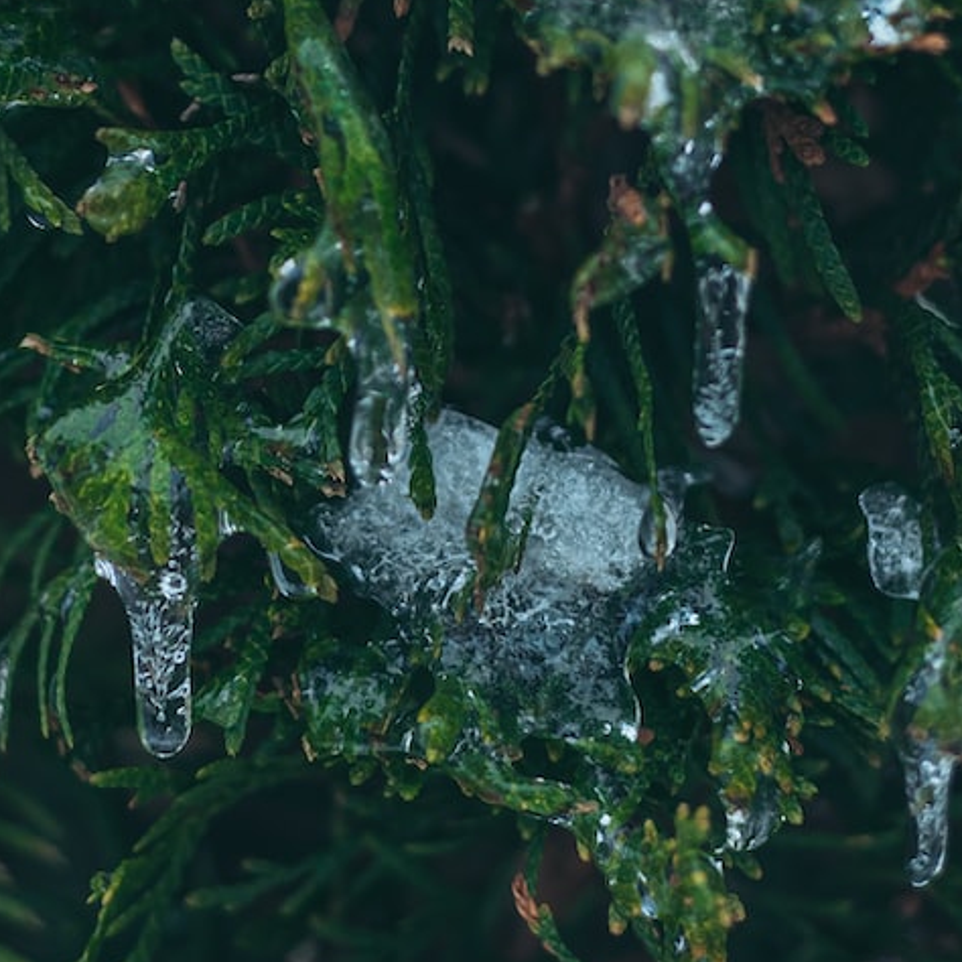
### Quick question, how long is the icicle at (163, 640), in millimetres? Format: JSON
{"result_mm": 26}

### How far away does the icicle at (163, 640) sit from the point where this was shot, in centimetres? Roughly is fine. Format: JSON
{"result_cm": 29}

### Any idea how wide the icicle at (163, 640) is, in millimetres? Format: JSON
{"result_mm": 6}

